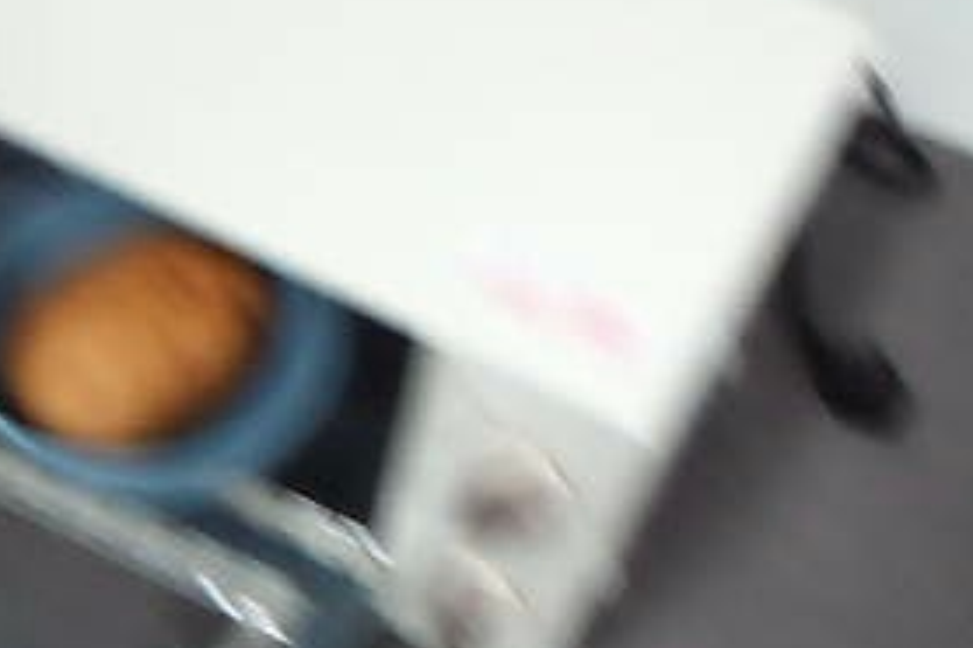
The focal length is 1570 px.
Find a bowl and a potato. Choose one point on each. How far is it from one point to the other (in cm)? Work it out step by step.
Bowl: at (306, 408), depth ~ 50.9 cm
Potato: at (131, 334), depth ~ 49.4 cm
Gap in the image plane ~ 5.7 cm
Depth gap = 50.9 - 49.4 = 1.5 cm
Straight-line distance = sqrt(gap in the image plane**2 + depth gap**2) = sqrt(5.7**2 + 1.5**2) = 5.9 cm
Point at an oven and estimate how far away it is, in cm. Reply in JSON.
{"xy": [299, 29], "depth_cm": 48.1}
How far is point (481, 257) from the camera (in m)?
0.45
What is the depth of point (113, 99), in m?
0.45
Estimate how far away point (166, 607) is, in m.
0.60
